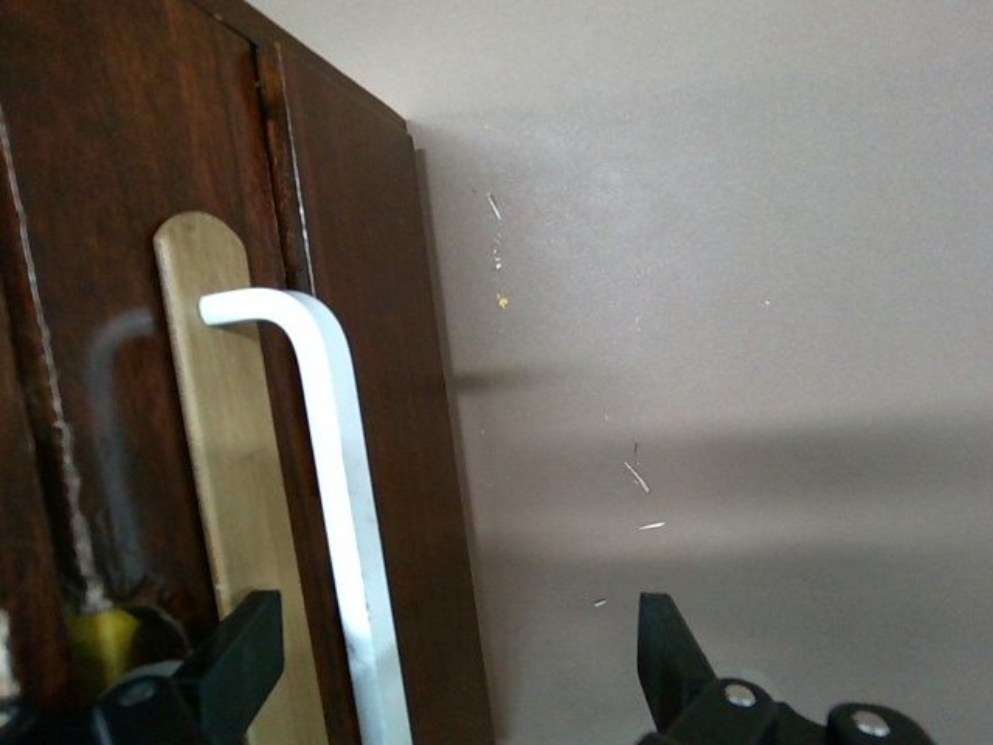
Teleop check: in the wrist view, should I jog up or down to line up with the white U-shaped bar handle at column 312, row 326, and how far? In cm, please. Reply in plain English. Nudge it 7.6 centimetres up.
How far should the hand move laterally to line up with the white U-shaped bar handle at column 312, row 326? In cm, please. Reply in plain English. Roughly 3.2 centimetres left.
If I'm looking through this camera, how far away is the white U-shaped bar handle at column 312, row 326? In cm, please. Reply in plain English. It's 13.6 centimetres away.
